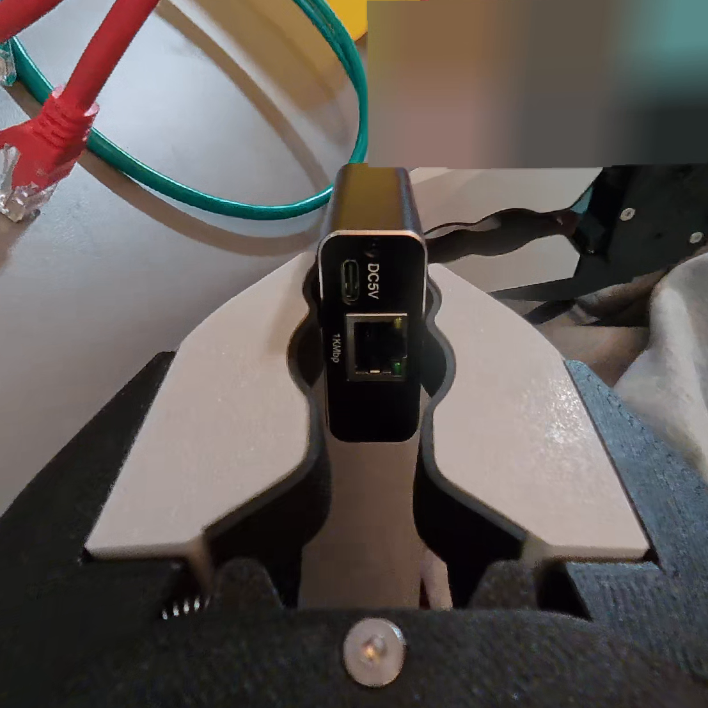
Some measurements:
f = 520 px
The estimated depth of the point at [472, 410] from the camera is eight centimetres.
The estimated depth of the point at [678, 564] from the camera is six centimetres.
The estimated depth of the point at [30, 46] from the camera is sixteen centimetres.
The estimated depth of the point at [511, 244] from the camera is twenty centimetres.
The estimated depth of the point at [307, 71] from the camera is twenty-nine centimetres.
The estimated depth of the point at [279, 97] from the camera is twenty-six centimetres.
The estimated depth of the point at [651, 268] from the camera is twenty-one centimetres.
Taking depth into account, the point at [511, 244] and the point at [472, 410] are fourteen centimetres apart.
